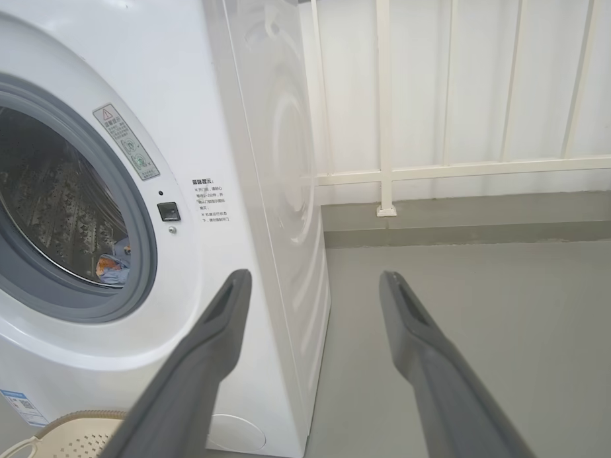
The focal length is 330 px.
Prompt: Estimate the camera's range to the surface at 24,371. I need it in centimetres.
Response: 53 centimetres.

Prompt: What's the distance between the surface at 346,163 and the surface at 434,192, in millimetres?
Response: 371 millimetres.

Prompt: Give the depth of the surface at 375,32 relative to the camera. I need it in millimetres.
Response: 1084 millimetres.

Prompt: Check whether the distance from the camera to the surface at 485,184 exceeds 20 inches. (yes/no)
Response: Yes.

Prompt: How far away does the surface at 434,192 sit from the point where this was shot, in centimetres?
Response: 130 centimetres.

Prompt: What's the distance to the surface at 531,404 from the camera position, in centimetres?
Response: 56 centimetres.

